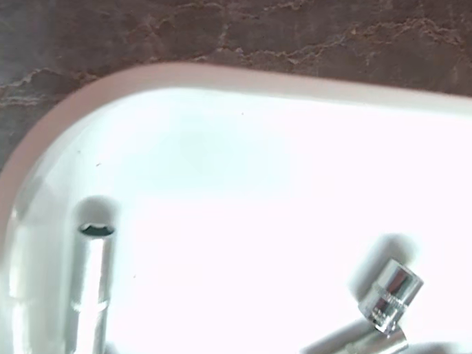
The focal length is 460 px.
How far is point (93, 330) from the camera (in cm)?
17.7
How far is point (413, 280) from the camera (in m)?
0.194
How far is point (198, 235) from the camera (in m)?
0.186
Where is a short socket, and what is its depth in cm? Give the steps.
Location: (395, 287)
Edge pixels: (371, 324), (407, 269)
Size in the image = sqrt((407 - 371)**2 + (324 - 269)**2) = 66 px
Actual size ~ 2.6 cm
Depth = focal length * actual size / size in the image = 460 * 2.6 / 66 = 18.1 cm
